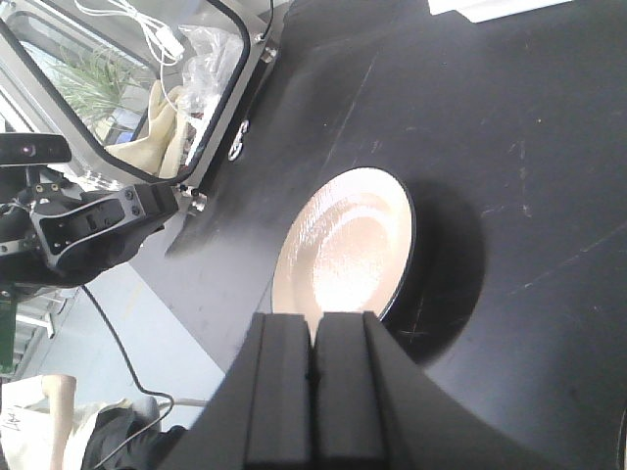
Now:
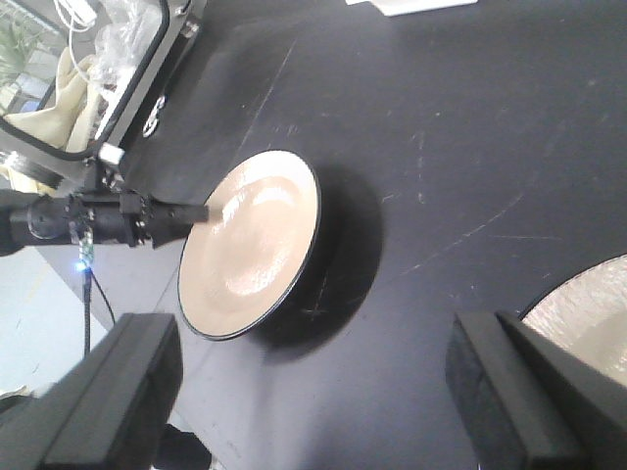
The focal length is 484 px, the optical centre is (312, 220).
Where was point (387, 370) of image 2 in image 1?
[500, 398]
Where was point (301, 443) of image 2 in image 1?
out of view
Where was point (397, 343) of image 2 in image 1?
[509, 368]
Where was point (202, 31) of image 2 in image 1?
[281, 55]
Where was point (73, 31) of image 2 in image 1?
[164, 65]
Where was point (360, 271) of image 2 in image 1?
[461, 290]
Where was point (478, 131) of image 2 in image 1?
[589, 136]
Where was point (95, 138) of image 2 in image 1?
[185, 164]
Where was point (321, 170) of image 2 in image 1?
[412, 185]
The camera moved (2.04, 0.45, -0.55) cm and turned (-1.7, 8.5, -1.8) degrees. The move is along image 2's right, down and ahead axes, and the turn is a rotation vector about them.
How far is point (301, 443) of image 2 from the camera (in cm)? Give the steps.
Match in image 1: out of view, so can't triangulate
Estimated depth ≈ 42.8 cm
